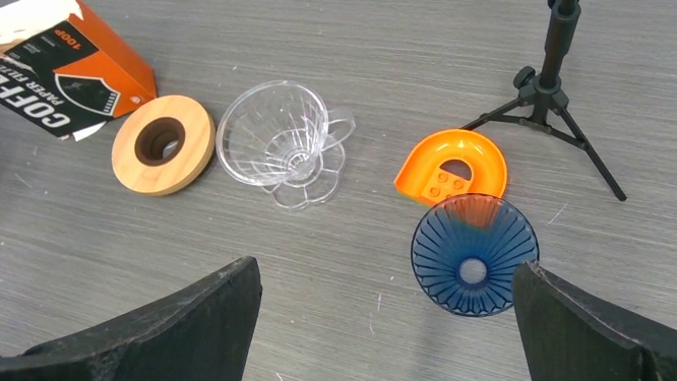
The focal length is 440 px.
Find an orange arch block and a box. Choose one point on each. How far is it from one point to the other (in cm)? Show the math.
Orange arch block: at (425, 181), depth ≈ 41.7 cm
Box: at (53, 64), depth ≈ 44.4 cm
Offset across the image ≈ 39.7 cm
Depth offset = 44.4 − 41.7 = 2.7 cm
Straight-line distance = √(offset across the image² + depth offset²) = √(39.7² + 2.7²) = 39.8 cm
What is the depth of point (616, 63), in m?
0.449
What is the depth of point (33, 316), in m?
0.466
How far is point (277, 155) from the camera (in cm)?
44.2
